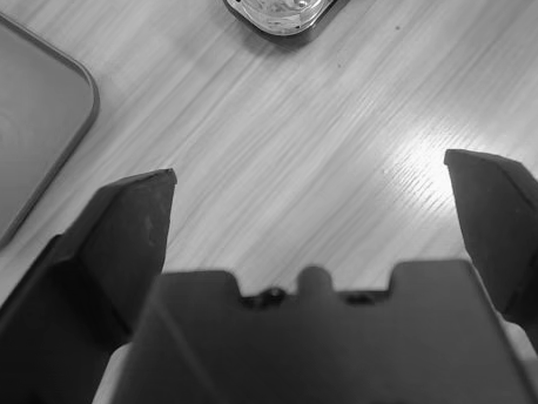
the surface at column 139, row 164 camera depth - 27.8 cm
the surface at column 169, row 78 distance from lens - 28.2 cm
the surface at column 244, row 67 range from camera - 27.6 cm
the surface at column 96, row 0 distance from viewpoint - 29.5 cm
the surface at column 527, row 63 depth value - 25.0 cm
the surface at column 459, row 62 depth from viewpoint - 25.6 cm
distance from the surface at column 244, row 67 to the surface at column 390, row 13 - 12.4 cm
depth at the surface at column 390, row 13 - 26.6 cm
